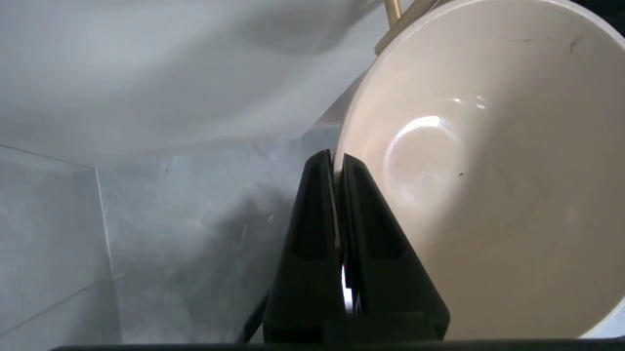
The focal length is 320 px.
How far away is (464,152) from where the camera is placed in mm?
183

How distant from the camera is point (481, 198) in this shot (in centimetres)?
18.3

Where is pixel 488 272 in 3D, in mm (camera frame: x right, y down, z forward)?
(95, 50, 168)

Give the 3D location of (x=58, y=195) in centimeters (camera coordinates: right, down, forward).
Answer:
(-42.3, 2.7, 52.2)

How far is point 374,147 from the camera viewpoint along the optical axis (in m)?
0.169

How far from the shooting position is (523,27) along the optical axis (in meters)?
0.142

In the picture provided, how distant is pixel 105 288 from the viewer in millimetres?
618

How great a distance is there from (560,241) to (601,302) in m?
0.033

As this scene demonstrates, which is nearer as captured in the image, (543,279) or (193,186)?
(543,279)

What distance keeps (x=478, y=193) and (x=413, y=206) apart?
39 mm

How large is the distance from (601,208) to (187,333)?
2.463ft

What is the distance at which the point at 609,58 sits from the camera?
141 millimetres

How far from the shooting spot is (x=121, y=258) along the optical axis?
2.165 feet

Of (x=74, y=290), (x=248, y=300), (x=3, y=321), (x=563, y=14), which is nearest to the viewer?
(x=563, y=14)

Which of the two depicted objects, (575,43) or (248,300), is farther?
(248,300)

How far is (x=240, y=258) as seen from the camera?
0.725 meters

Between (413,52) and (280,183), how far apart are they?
2.081 ft

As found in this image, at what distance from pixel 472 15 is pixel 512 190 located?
10.1 cm

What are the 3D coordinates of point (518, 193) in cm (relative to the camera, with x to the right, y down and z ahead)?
(11.8, 0.8, 17.9)

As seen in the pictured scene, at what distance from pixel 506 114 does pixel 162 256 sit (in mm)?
696

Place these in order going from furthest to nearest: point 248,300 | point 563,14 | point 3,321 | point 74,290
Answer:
point 248,300 > point 74,290 > point 3,321 > point 563,14

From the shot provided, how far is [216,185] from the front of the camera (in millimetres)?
720
